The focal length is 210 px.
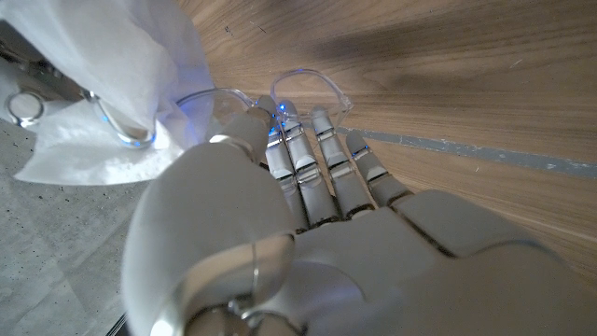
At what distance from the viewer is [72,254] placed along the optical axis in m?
0.73

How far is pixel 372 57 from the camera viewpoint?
265mm

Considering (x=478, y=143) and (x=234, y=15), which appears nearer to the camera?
(x=478, y=143)

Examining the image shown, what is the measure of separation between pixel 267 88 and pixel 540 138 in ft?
1.45

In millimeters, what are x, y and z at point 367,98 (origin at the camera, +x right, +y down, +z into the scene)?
(111, -104, 312)

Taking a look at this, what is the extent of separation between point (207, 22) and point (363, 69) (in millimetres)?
383

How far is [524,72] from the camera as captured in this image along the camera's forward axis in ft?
0.60

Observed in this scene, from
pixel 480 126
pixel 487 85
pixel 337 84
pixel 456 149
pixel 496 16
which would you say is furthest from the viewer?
pixel 337 84

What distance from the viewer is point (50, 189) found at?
664 millimetres

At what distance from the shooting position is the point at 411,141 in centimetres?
31.1

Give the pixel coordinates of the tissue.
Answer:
[113,85]

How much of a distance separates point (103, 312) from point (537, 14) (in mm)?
1321

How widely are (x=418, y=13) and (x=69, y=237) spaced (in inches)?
43.08

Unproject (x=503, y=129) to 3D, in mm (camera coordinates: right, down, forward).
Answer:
(224, -43, 222)

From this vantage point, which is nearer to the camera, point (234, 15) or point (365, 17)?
point (365, 17)

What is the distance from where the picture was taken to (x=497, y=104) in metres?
0.21

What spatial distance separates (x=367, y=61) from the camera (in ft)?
0.90

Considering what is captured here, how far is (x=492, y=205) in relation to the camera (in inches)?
11.53
